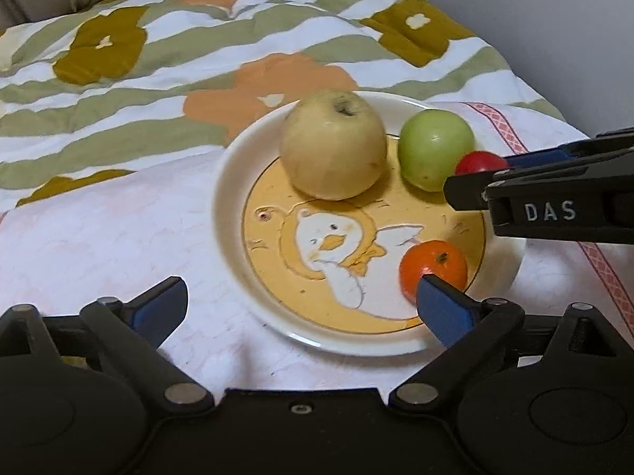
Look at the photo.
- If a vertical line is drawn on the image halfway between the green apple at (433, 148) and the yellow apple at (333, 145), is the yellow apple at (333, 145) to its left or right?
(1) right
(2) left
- 2
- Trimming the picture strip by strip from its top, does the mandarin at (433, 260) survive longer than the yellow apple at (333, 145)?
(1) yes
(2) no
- 1
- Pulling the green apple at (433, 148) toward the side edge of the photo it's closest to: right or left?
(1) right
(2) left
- 1
